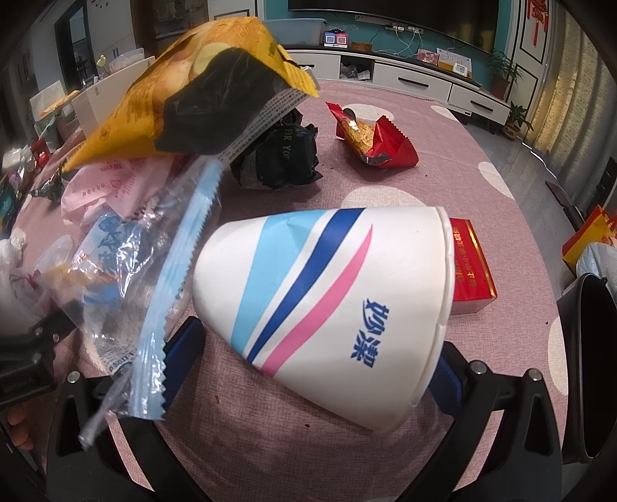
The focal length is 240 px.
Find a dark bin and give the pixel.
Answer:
[590, 367]

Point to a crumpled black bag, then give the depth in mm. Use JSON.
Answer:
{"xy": [285, 154], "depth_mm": 136}

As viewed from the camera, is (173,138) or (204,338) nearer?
(173,138)

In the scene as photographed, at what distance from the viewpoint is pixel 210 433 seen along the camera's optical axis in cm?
7.8

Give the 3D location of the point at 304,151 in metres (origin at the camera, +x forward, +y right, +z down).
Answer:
(0.138, -0.001, -0.061)

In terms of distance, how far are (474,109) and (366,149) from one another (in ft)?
6.530

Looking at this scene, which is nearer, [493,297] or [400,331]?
[400,331]

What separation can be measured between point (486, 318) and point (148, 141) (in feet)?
0.665

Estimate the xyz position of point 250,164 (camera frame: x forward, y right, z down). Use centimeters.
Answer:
(14.3, -3.6, -5.5)

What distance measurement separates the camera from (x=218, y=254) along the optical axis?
0.278ft

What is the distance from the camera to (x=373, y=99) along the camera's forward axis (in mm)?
316

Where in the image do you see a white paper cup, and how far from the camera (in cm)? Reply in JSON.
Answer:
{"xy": [324, 294], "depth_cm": 6.9}

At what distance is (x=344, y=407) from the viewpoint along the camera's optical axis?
0.218 feet

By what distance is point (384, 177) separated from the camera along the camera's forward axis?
0.186 metres

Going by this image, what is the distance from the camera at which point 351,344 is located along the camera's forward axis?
64 mm

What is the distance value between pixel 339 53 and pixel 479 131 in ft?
4.148

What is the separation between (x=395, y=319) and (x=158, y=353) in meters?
0.074

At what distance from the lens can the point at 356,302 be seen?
66 millimetres

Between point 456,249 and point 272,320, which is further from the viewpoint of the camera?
point 456,249

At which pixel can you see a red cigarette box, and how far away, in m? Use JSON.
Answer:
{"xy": [471, 266], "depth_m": 0.108}

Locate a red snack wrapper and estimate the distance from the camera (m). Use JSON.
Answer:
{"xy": [374, 139], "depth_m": 0.163}

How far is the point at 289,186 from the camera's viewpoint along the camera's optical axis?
175mm
